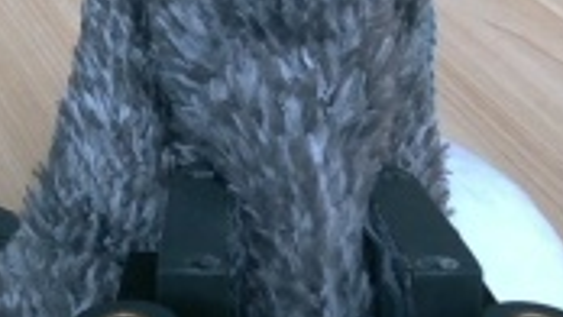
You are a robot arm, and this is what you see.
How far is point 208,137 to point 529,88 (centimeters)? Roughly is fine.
20
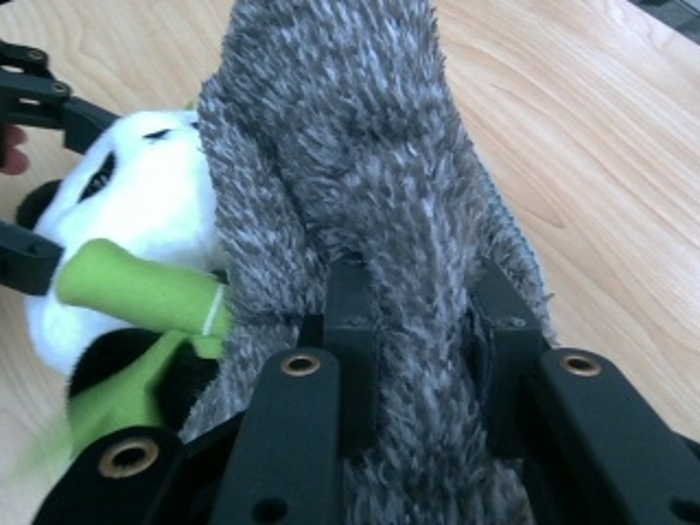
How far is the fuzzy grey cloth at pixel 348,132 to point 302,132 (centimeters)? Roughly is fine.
1
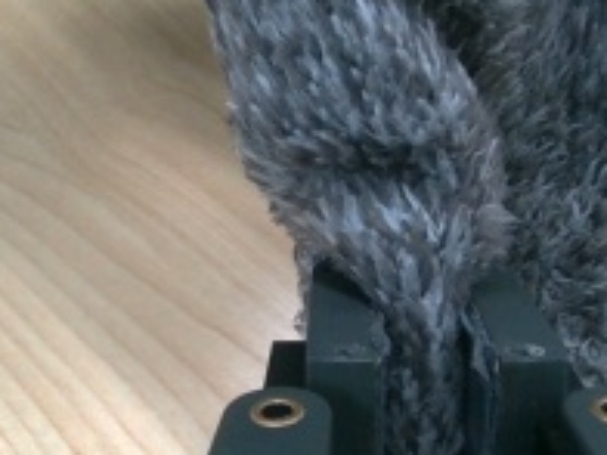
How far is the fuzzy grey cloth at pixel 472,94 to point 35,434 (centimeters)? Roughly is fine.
16
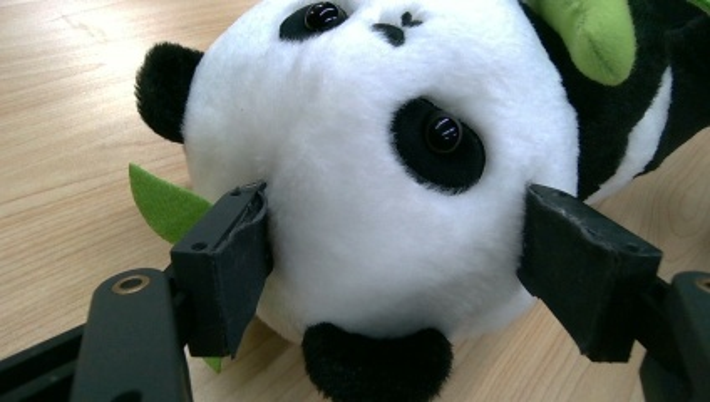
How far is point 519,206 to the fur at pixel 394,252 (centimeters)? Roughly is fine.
3
